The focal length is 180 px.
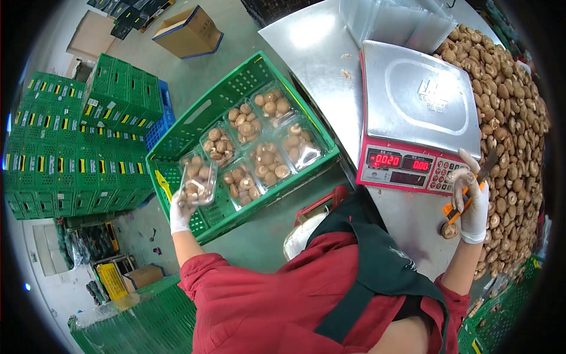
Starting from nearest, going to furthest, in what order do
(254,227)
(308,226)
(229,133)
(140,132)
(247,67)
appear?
1. (247,67)
2. (308,226)
3. (229,133)
4. (254,227)
5. (140,132)

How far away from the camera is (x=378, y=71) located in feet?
0.885

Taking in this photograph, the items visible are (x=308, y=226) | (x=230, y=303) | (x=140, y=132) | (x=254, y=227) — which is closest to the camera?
(x=230, y=303)

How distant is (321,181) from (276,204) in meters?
0.367

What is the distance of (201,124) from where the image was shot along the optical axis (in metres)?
0.659

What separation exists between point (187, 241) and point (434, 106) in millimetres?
654

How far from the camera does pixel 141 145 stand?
1.519 m

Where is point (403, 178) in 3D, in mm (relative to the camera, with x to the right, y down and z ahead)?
(253, 11, 311)

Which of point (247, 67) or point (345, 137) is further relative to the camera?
point (247, 67)

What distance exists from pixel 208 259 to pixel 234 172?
363 millimetres

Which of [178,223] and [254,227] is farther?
[254,227]

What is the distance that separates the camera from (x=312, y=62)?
1.349 ft

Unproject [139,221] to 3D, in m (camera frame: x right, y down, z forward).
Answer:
(-1.883, 0.645, 1.830)

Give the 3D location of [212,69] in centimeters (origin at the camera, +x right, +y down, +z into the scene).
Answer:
(-68.0, -103.8, 151.2)

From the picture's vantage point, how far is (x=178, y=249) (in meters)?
0.390

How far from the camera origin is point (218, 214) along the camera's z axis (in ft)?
2.398

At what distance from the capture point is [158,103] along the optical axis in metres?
1.497

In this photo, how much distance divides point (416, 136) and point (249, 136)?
0.534 m

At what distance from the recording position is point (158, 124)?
152.6 cm

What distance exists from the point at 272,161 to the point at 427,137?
1.531 feet

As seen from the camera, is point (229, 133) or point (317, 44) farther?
point (229, 133)

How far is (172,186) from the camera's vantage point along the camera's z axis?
683mm

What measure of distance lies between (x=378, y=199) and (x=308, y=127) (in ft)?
1.144
